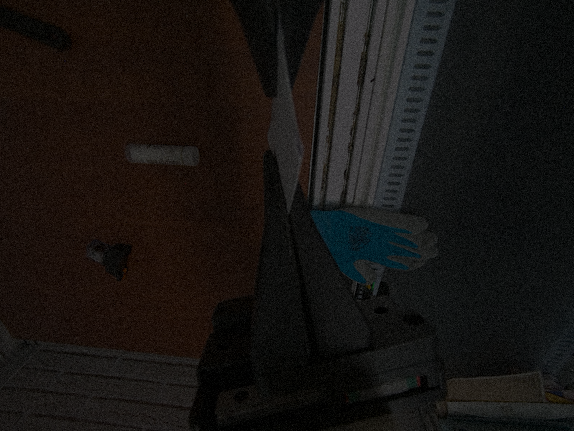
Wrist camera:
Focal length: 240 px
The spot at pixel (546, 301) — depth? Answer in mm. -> approx. 420 millimetres
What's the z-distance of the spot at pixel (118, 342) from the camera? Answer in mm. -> approx. 556 millimetres
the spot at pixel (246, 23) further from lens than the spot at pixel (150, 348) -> no
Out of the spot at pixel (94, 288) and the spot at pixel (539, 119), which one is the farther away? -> the spot at pixel (94, 288)
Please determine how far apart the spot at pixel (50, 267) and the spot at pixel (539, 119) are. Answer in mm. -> approx. 827 millimetres
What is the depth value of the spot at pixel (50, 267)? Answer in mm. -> approx. 469 millimetres
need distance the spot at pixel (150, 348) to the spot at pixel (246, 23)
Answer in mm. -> approx. 681 millimetres
